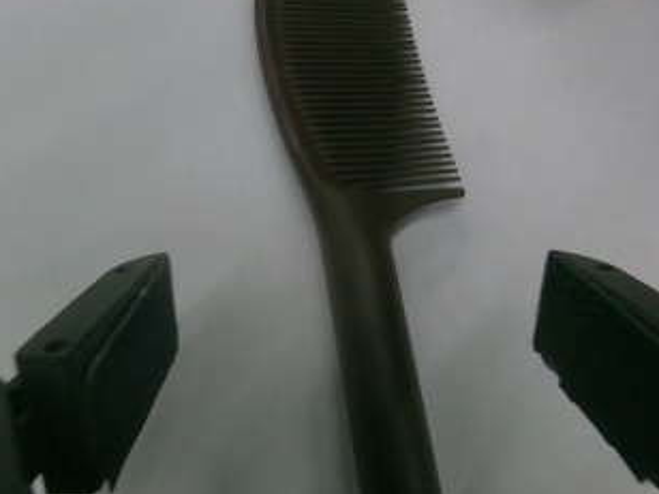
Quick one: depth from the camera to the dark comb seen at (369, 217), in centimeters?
About 13.1 centimeters from the camera.
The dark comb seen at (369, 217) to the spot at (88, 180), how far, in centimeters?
Straight line: 8.0 centimeters.
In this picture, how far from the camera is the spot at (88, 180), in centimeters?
12.8 centimeters or so.
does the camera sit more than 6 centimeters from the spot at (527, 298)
yep
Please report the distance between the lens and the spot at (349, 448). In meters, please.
Close to 0.122 meters.
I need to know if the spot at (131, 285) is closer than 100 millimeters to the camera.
yep
